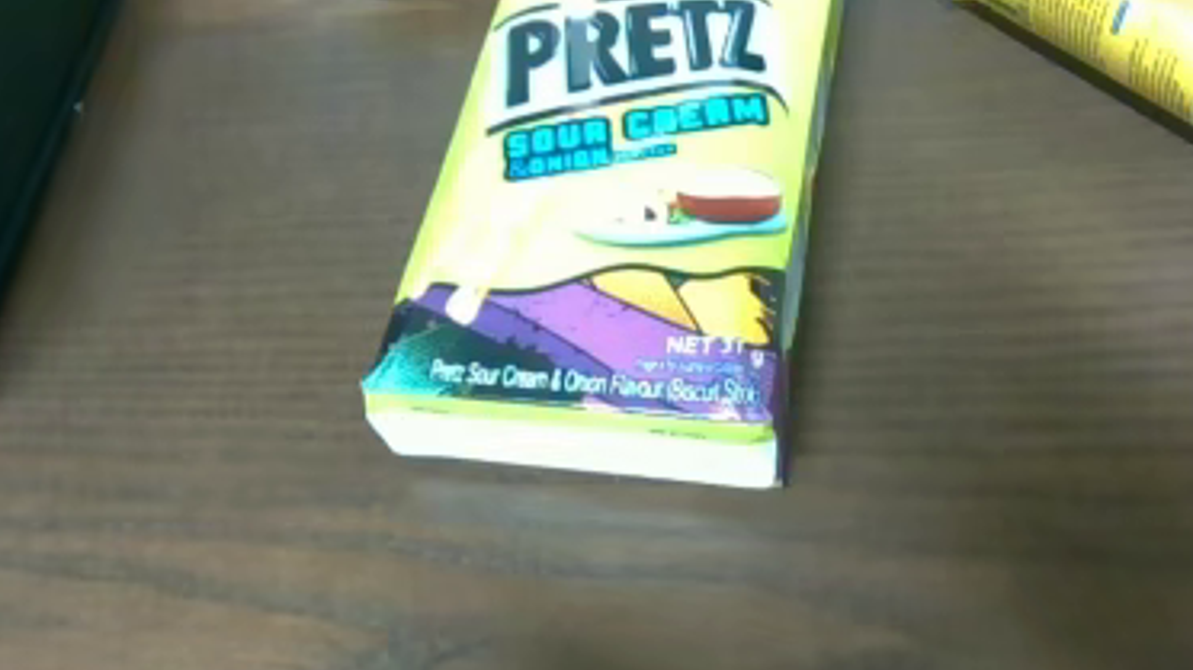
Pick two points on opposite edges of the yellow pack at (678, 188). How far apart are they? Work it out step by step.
Physical span ≈ 7.3 cm
Edges: (448, 158), (807, 205)
Span in the image = √((807 - 448)² + (205 - 158)²) = 362 px
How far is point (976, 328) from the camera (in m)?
0.210
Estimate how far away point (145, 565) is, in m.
0.210
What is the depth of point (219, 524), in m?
0.212
